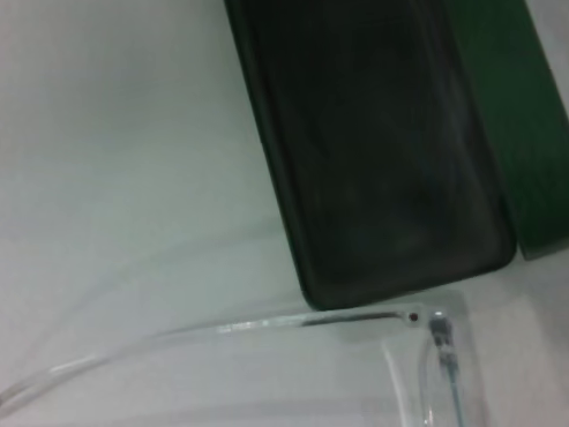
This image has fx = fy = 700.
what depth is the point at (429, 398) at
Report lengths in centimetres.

approx. 21.8 centimetres

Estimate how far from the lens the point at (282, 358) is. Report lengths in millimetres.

approx. 220 millimetres

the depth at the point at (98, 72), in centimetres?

approx. 23.9 centimetres

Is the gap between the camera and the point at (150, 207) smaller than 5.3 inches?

no

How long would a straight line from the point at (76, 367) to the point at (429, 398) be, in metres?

approx. 0.110 metres

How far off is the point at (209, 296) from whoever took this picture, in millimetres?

approx. 224 millimetres

